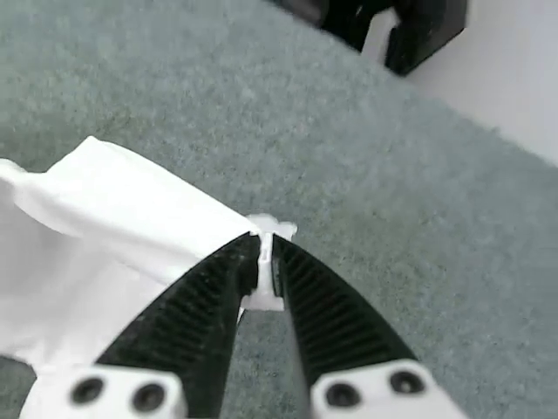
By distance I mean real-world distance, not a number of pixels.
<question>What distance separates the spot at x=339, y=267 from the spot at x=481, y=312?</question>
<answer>About 17.4 centimetres apart.</answer>
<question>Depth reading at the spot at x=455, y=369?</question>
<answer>Somewhere near 40.7 centimetres.</answer>
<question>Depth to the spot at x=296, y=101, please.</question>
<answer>Somewhere near 42.7 centimetres.</answer>
